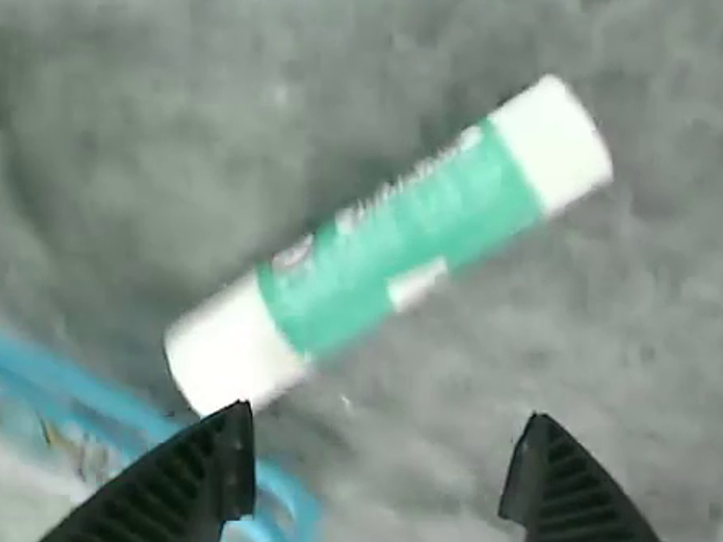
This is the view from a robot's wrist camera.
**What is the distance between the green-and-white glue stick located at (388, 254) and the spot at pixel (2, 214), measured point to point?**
75 millimetres

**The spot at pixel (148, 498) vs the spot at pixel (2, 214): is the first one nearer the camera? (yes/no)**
yes

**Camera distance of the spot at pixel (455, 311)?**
148 millimetres

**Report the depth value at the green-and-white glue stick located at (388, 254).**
128 millimetres

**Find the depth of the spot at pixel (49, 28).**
129 millimetres

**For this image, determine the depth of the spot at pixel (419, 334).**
150 millimetres

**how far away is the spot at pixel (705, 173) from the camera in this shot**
141 millimetres

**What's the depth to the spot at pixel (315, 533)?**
165 millimetres

